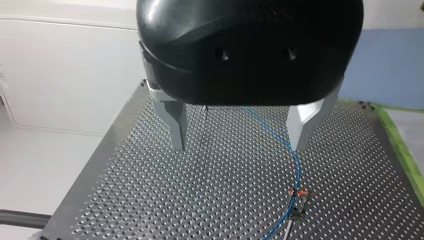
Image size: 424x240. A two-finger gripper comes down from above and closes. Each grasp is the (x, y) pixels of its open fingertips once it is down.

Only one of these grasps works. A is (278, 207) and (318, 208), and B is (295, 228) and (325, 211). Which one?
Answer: A

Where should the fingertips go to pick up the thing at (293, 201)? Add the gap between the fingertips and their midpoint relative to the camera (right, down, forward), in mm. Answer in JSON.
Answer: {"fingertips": [[284, 204], [309, 203]], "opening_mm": 43, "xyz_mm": [134, 122, 500]}

